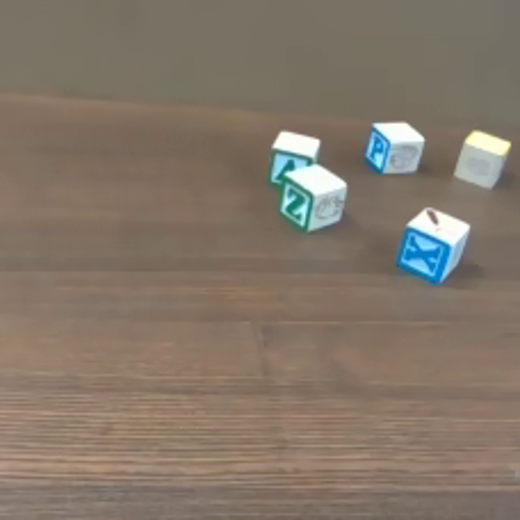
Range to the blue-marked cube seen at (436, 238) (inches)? ~16.9 in
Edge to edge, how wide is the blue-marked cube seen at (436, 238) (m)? ~0.033 m
